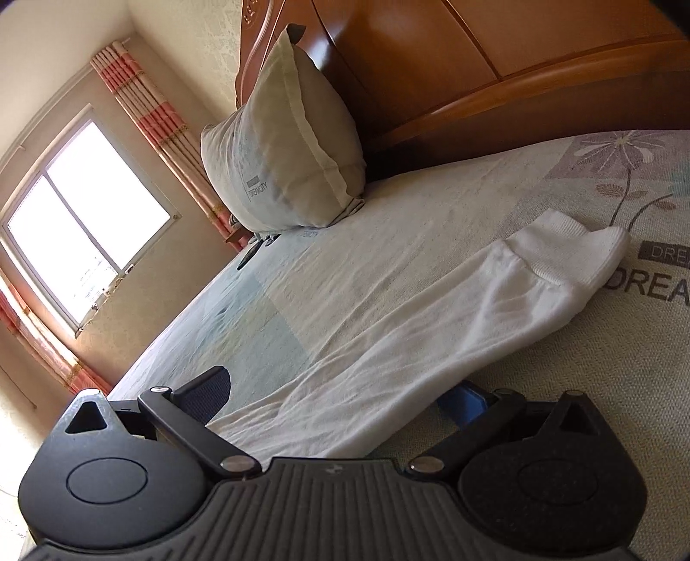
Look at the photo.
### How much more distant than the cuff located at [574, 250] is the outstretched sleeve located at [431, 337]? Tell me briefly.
Estimated 4.1 cm.

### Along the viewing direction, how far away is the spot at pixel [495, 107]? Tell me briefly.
28.0 cm.

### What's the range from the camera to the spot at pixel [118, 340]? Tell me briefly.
Depth: 217.0 cm.

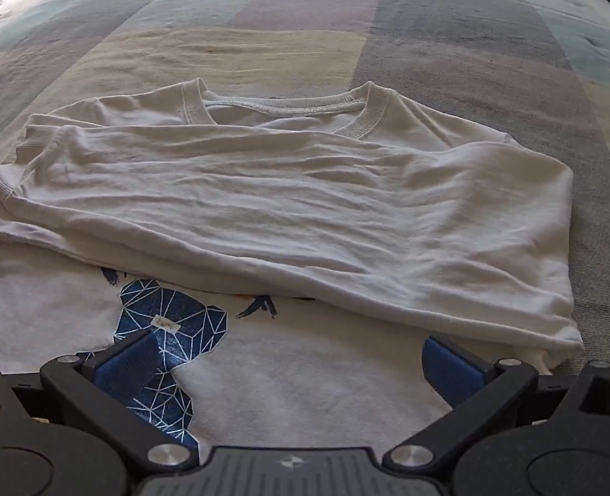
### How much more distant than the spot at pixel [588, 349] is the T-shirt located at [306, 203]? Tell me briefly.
Estimated 7.0 cm.

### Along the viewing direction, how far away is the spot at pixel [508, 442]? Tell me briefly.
5.8 cm.

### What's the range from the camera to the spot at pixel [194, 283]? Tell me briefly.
Depth: 22.3 cm.

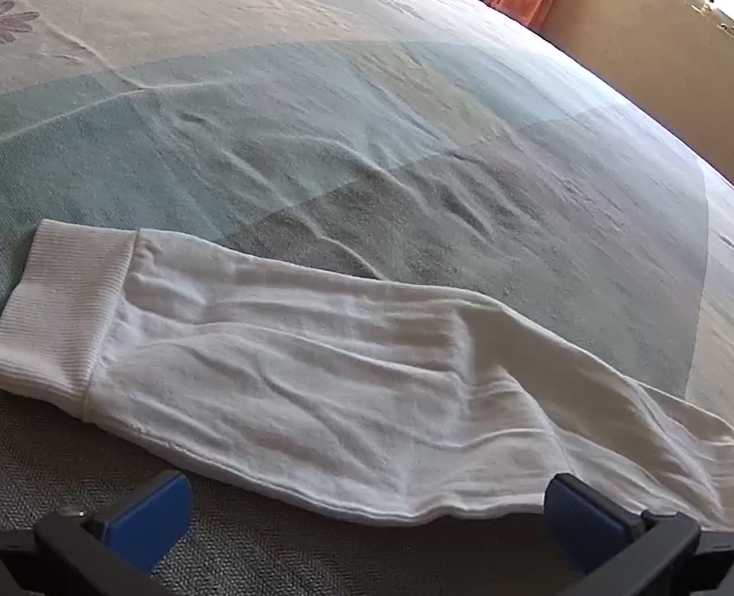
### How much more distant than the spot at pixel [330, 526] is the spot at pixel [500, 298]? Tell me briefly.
Estimated 12.5 cm.

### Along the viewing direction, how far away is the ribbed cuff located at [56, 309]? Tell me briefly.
17.4 cm.

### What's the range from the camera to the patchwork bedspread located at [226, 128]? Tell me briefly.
Depth: 30.9 cm.

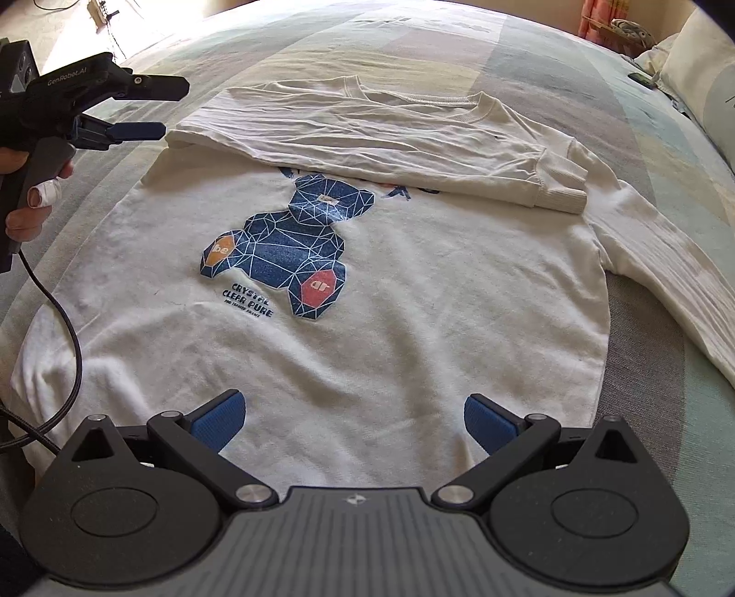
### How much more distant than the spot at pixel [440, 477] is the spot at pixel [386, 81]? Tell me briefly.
Estimated 20.9 cm.

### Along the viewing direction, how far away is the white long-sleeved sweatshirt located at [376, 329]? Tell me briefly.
18.5 cm.

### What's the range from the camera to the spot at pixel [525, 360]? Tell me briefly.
Depth: 17.2 cm.

